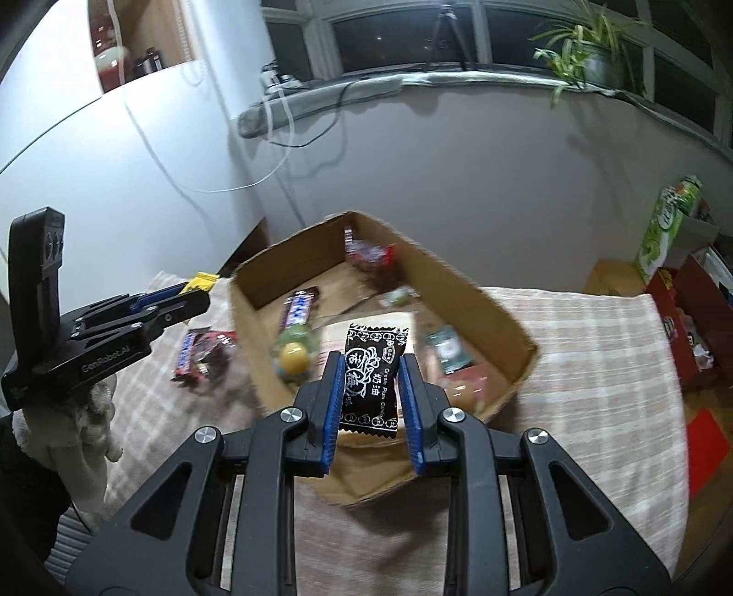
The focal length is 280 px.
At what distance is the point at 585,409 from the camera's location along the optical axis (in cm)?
16.9

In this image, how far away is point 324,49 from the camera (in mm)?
938

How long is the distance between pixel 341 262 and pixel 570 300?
0.276 metres

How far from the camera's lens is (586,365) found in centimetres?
19.5

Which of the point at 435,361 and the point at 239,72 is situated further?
the point at 239,72

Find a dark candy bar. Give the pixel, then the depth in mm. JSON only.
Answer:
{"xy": [299, 307], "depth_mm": 277}

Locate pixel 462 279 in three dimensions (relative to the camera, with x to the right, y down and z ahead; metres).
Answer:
(0.075, -0.008, 0.217)

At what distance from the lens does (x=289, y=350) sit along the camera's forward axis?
24.0cm

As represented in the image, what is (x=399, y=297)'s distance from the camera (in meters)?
0.281

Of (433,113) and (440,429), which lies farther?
(433,113)

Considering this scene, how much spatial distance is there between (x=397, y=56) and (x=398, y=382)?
1.393 meters

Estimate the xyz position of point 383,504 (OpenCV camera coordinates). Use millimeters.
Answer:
(11, 155, 160)

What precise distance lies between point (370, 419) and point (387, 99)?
1.904 feet

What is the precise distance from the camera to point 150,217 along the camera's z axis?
0.435 meters

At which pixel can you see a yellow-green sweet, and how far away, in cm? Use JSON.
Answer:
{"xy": [293, 357], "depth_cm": 23.6}

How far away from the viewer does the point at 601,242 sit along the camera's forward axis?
546mm

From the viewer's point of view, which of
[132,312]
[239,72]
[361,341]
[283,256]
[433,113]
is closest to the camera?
[361,341]

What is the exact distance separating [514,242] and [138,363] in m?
0.810

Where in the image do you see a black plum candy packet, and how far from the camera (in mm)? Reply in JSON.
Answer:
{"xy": [372, 376], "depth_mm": 119}

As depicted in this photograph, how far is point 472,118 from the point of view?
18.26 inches
